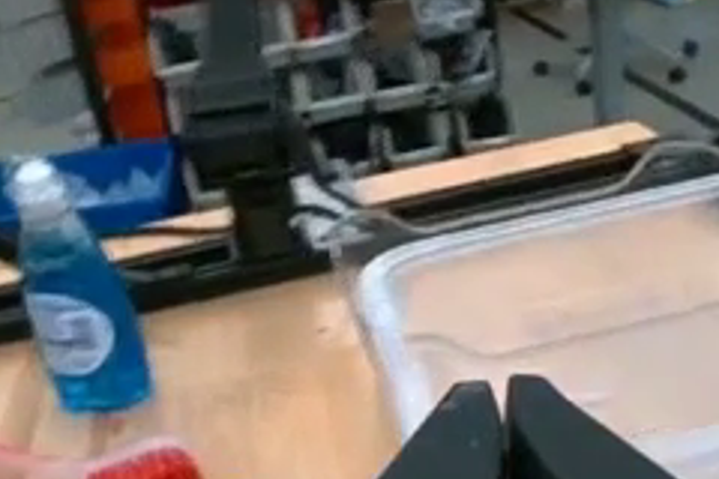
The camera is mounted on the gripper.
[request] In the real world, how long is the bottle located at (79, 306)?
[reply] 0.168 m
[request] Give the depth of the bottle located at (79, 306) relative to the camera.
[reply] 0.608 m
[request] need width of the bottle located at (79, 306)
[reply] 0.058 m
